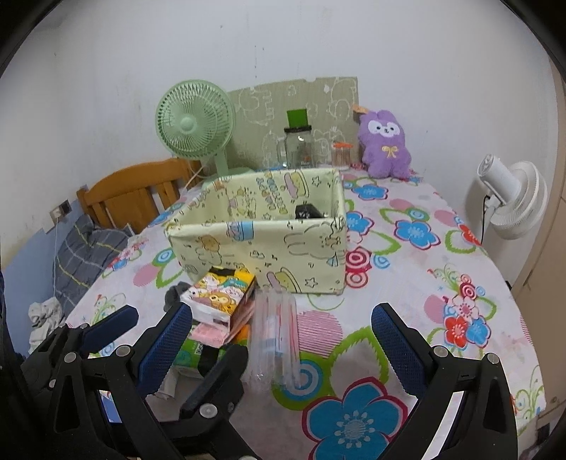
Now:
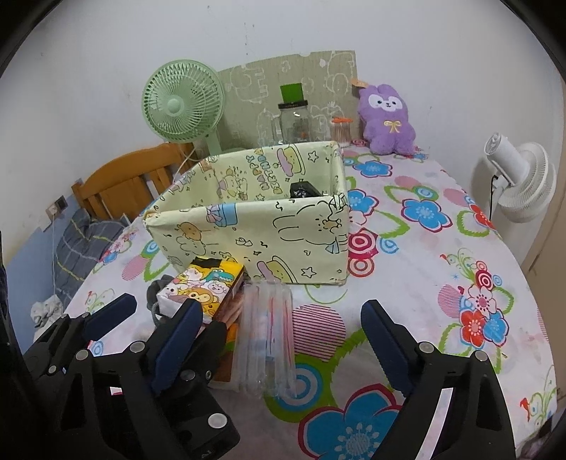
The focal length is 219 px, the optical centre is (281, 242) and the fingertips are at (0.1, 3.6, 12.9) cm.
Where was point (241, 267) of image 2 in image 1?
[252, 276]
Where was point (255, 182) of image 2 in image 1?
[263, 202]
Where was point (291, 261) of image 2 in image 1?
[297, 272]
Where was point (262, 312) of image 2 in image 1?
[271, 315]
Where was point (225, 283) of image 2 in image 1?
[240, 289]
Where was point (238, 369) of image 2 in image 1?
[251, 363]
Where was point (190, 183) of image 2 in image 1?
[206, 200]
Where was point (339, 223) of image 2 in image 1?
[338, 241]
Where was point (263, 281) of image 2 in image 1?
[271, 290]
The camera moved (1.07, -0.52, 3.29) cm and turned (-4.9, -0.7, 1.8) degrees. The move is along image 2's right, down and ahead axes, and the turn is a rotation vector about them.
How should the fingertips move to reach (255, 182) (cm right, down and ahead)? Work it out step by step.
In image 1: (263, 202)
Lens distortion: small
Without the rotation = (263, 202) rotated by (4.9, 0.7, -1.8) degrees = (264, 183)
Disparity in x = 264 - 255 = 9 px, too small to triangulate
Depth ≈ 30.1 cm
Right of the camera ≈ -3.7 cm
Down from the camera ≈ -8.6 cm
Offset = (right, down, depth) - fingertips = (-3.7, -8.6, 30.1) - (0.1, 3.6, 12.9) = (-3.8, -12.2, 17.2) cm
Between the fingers? no
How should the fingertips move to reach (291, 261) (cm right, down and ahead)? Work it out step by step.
In image 1: (297, 272)
Lens distortion: small
Without the rotation = (297, 272) rotated by (4.9, 0.7, -1.8) degrees = (300, 253)
Disparity in x = 300 - 291 = 9 px, too small to triangulate
Depth ≈ 19.0 cm
Right of the camera = (x - centre x) × depth / focal length = (291 - 281) × 19.0 / 219 = 0.9 cm
Down from the camera = (y - centre y) × depth / focal length = (261 - 242) × 19.0 / 219 = 1.6 cm
Offset = (right, down, depth) - fingertips = (0.9, 1.6, 19.0) - (0.1, 3.6, 12.9) = (0.8, -2.0, 6.1) cm
Between the fingers? no
